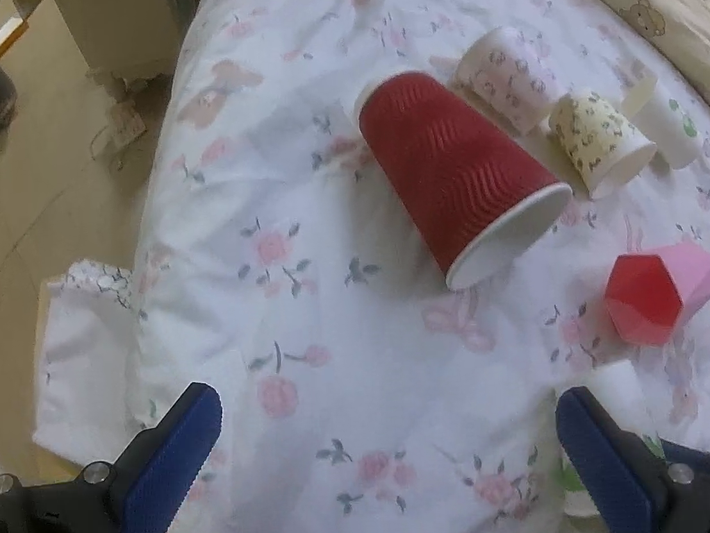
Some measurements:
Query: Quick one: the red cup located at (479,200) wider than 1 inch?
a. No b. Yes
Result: b.
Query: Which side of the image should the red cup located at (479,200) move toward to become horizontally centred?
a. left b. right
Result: a.
